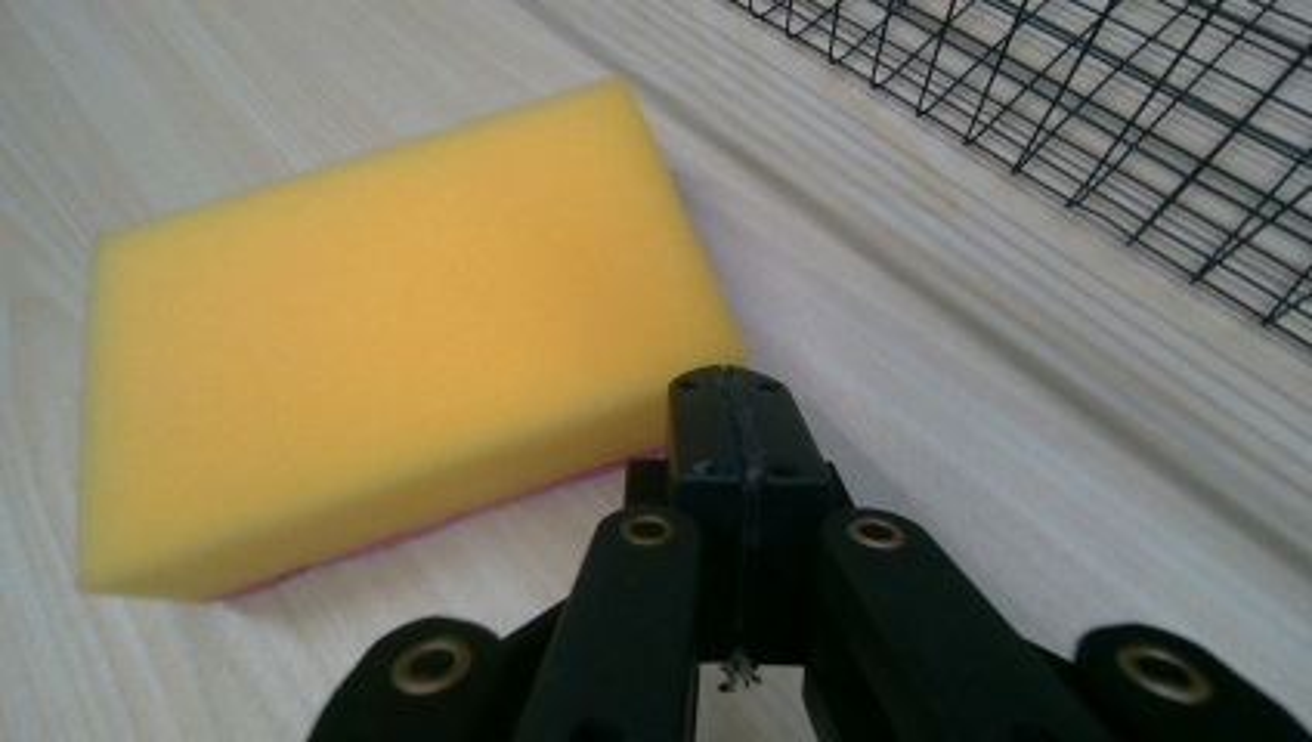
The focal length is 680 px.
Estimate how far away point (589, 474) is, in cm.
12.9
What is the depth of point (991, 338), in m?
0.133
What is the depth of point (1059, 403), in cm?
12.6
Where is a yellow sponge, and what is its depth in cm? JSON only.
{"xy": [394, 335], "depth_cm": 11.2}
